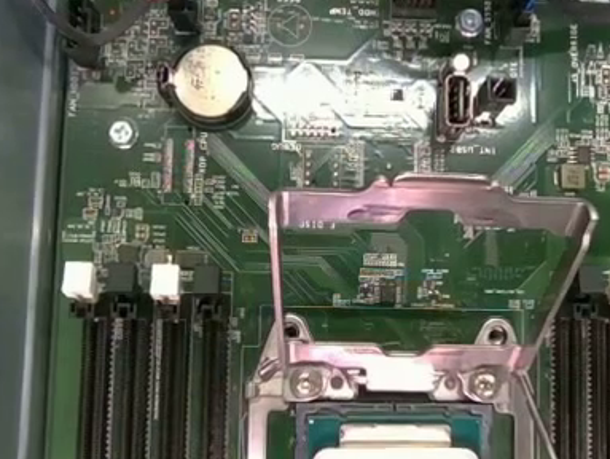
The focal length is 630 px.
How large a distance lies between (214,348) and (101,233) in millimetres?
43

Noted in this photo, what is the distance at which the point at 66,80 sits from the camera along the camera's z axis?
179 mm

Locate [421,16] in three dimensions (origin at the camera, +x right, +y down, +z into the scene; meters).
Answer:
(0.033, -0.060, 0.178)

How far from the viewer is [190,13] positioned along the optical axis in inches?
6.77

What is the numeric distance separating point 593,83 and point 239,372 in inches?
5.00

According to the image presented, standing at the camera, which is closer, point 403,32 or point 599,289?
point 599,289

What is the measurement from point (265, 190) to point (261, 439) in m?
0.066

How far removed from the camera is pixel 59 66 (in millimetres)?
177

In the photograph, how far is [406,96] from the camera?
17.6 cm

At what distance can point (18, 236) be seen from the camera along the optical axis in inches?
6.29

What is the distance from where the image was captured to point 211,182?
0.174 metres

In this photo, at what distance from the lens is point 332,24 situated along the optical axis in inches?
7.04

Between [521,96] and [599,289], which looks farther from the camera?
[521,96]

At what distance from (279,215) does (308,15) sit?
0.189 feet

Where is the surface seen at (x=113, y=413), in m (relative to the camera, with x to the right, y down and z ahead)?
(-0.049, 0.047, 0.165)

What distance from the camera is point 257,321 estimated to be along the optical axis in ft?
0.556

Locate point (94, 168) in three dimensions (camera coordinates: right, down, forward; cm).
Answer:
(-5.6, -1.6, 17.6)

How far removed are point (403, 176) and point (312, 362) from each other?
55 mm

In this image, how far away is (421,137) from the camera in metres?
0.174

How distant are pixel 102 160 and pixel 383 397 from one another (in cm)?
9.8

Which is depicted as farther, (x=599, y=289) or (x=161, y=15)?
(x=161, y=15)
